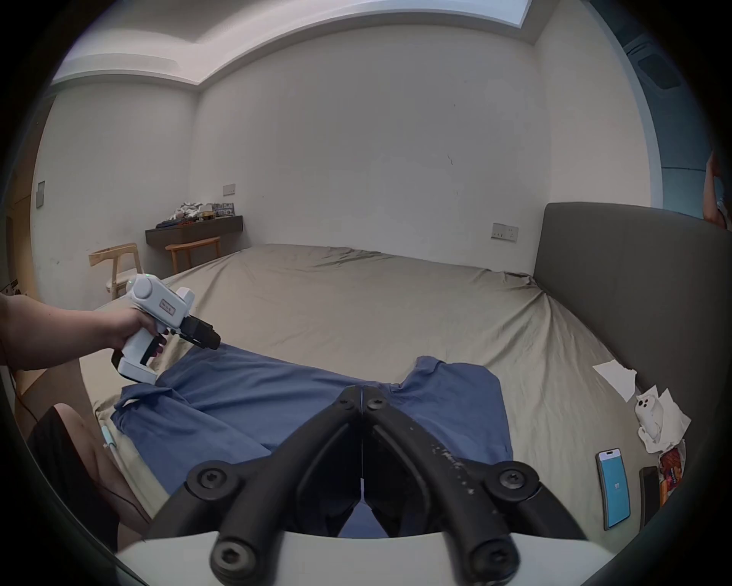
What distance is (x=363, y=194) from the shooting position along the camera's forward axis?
129.1 cm

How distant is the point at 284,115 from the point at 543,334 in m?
2.00

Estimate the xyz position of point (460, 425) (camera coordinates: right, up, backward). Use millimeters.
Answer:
(141, -198, -267)

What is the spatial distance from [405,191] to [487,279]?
70.2 cm

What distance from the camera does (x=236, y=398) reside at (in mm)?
284

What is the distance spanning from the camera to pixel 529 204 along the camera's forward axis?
3.310 ft

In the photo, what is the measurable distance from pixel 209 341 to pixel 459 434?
1.582ft

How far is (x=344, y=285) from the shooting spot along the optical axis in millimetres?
830

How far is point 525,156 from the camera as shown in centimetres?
90.7

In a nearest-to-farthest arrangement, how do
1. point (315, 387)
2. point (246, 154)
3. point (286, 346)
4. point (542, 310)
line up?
1. point (315, 387)
2. point (286, 346)
3. point (542, 310)
4. point (246, 154)

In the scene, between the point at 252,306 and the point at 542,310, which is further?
the point at 542,310

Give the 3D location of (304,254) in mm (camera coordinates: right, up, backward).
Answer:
(-378, 236, -1271)

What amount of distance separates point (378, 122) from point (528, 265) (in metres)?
1.32

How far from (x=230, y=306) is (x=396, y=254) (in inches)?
40.65

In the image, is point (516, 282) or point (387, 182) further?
point (387, 182)

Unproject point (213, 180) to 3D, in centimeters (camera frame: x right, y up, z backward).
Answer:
(-146.4, 108.1, -155.2)

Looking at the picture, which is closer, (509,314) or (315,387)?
(315,387)

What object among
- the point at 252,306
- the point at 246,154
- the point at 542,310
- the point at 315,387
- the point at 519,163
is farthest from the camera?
the point at 246,154

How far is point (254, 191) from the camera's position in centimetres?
148.9

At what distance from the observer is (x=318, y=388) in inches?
12.52

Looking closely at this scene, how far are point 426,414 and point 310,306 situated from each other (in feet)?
1.53

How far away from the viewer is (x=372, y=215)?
4.352 ft

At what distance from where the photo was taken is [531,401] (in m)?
0.30
